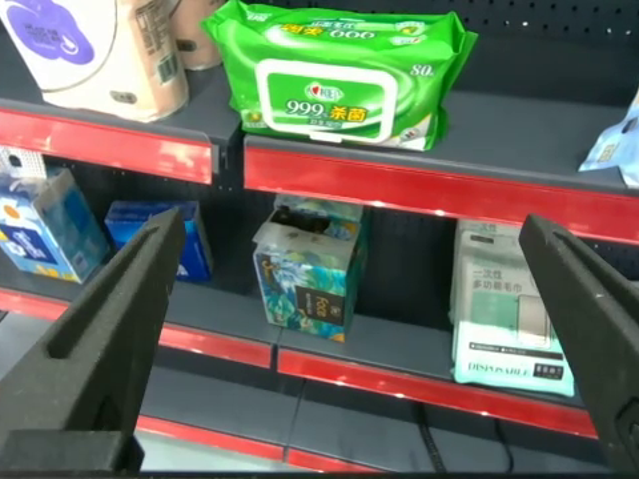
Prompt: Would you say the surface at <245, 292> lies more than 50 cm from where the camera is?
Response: yes

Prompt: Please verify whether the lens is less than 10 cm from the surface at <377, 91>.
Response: no

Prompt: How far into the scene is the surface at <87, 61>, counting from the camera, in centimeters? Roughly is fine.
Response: In this image, the depth of the surface at <87, 61> is roughly 39 cm.

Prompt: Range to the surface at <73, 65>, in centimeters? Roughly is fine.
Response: In this image, the depth of the surface at <73, 65> is roughly 40 cm.

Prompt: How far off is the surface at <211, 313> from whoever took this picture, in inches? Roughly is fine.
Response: The estimated depth of the surface at <211, 313> from the camera is 29 in.

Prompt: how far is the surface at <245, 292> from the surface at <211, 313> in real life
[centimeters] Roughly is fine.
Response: Going straight from the surface at <211, 313> to the surface at <245, 292> covers 7 cm.

